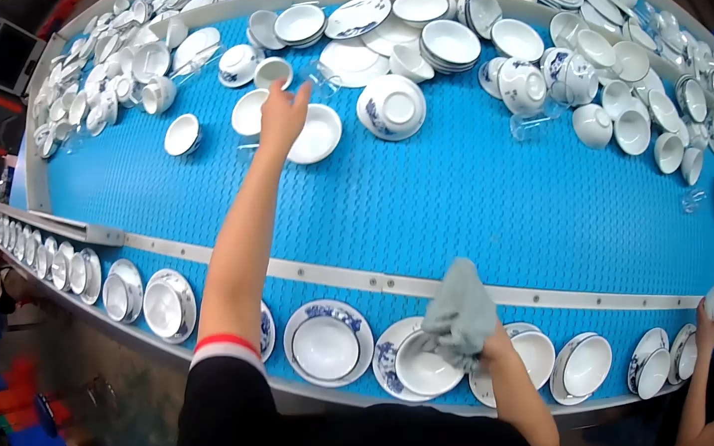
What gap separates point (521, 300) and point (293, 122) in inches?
18.24

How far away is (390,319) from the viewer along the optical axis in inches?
19.66

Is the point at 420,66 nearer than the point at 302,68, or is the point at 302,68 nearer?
the point at 420,66

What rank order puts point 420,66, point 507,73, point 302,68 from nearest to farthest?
1. point 507,73
2. point 420,66
3. point 302,68

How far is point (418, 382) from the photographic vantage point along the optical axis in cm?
44.1

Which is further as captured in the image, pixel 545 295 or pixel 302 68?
pixel 302 68

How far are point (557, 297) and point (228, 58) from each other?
81.7cm

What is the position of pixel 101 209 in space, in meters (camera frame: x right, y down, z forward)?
(-0.727, -0.045, 0.656)

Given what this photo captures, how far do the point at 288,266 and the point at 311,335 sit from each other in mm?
129

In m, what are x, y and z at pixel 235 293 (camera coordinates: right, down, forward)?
(-0.138, 0.080, 0.325)

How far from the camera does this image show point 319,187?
0.547 m

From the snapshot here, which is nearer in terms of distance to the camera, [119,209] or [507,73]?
[507,73]

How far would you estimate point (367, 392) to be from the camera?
0.483 meters

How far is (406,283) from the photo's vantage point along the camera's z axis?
1.654 feet

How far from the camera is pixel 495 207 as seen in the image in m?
0.498

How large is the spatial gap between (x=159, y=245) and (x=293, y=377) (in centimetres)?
41.2

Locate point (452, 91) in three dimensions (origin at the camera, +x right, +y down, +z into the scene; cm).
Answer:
(18.6, -25.5, 53.7)

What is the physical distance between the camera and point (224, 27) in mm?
657

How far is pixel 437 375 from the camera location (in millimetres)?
443

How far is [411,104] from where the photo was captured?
0.479 metres

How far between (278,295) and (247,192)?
238 millimetres

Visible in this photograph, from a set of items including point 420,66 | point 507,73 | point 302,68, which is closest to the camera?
point 507,73

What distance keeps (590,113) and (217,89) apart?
81.4 centimetres
